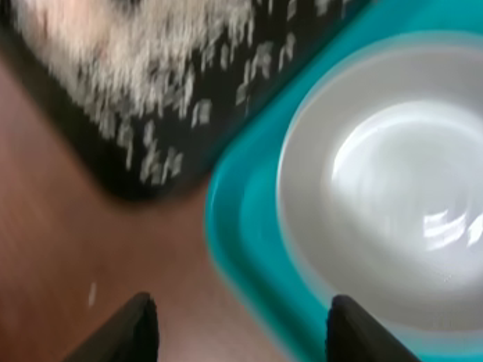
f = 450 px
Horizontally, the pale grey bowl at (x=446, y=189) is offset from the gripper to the right.
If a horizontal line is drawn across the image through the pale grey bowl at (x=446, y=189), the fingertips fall below it.
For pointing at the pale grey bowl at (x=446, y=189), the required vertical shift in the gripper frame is down.
